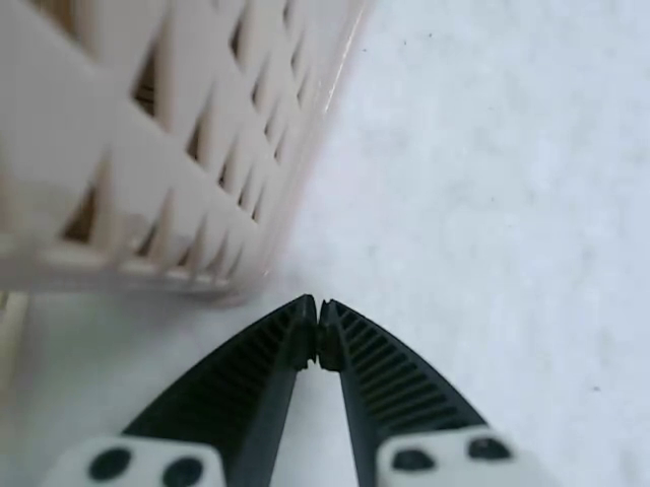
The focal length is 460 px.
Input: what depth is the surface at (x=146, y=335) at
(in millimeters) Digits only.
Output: 139
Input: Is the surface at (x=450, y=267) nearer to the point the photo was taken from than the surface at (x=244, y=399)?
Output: nope
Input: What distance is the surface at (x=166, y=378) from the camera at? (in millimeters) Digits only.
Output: 138
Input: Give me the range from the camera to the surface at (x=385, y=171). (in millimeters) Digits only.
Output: 148
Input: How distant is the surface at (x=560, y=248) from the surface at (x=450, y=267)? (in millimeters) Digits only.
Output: 36
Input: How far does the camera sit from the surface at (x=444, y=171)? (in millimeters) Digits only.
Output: 149
